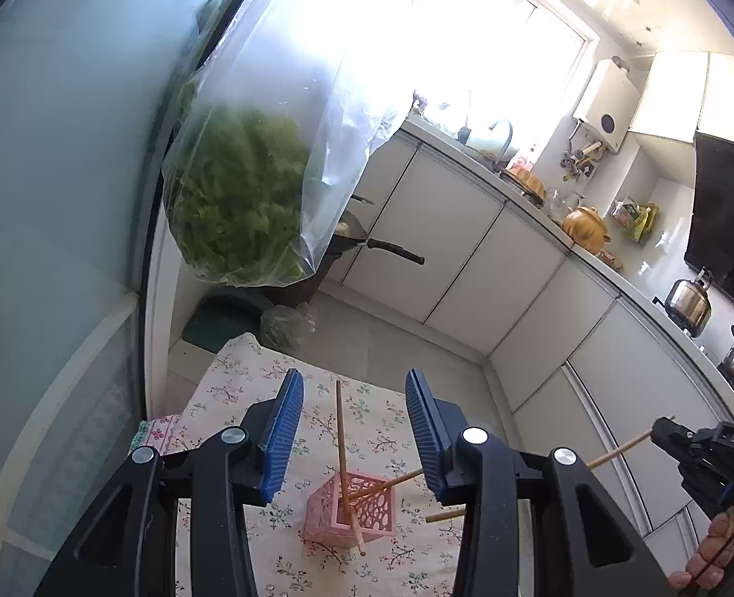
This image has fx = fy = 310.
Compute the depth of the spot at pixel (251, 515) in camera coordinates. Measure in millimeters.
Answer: Roughly 292 mm.
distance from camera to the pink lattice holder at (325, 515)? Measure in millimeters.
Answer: Its depth is about 273 mm.
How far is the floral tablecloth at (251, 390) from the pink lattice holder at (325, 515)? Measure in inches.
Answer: That's roughly 9.5 in.
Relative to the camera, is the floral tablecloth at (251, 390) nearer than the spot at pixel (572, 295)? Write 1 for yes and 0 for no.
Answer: 1
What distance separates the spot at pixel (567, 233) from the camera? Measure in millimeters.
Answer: Maybe 1147 mm.
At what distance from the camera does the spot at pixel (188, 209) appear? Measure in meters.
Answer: Maybe 0.139 m.
